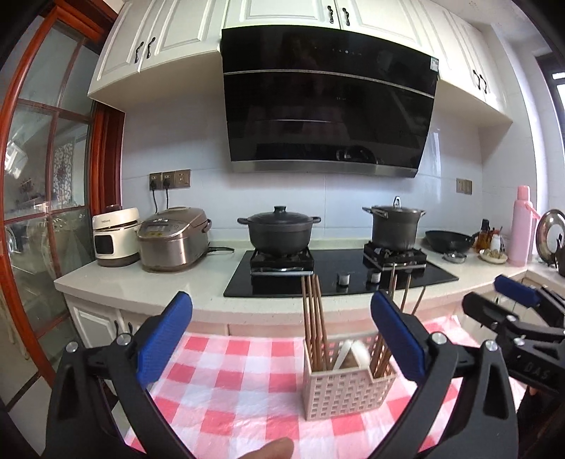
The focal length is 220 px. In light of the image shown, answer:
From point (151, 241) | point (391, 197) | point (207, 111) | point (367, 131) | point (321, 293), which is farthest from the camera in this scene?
point (391, 197)

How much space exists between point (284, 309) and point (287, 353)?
4.43 inches

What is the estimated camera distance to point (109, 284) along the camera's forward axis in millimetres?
577

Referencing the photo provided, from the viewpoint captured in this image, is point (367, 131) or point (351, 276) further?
point (367, 131)

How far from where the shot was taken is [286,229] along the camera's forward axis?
0.69 m

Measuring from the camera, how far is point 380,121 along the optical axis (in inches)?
30.28

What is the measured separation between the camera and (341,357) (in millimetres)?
298

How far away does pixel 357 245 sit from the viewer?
3.392 ft

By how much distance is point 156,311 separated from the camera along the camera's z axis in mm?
501

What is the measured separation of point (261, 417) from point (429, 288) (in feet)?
1.93

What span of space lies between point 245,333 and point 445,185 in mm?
1321

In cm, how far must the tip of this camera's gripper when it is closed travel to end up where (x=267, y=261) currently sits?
59.1

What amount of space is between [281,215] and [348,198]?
461 mm

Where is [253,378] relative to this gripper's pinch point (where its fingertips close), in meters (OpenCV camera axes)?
(-0.061, 0.274, 0.253)

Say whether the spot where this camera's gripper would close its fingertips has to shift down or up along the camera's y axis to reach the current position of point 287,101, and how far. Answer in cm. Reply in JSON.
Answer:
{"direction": "up", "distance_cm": 53.6}

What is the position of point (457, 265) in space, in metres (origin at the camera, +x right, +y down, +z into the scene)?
(0.752, 0.141, 0.706)

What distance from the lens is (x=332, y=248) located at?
1.02 m

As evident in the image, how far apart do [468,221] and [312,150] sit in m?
1.18

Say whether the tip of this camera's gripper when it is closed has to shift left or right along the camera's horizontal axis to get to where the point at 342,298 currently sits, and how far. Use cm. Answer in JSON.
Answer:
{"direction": "right", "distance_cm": 16.3}

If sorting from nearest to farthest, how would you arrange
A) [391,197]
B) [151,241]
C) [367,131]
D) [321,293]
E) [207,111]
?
1. [321,293]
2. [151,241]
3. [367,131]
4. [207,111]
5. [391,197]

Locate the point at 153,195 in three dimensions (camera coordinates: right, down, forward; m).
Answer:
(-0.694, -0.199, 1.028)

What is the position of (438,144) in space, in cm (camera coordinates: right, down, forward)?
(93.9, -53.0, 98.4)

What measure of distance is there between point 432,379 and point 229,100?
0.91 metres

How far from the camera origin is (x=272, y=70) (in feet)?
2.10

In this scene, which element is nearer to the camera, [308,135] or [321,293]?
[321,293]

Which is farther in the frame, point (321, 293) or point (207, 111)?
point (207, 111)

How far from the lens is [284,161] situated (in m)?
0.91
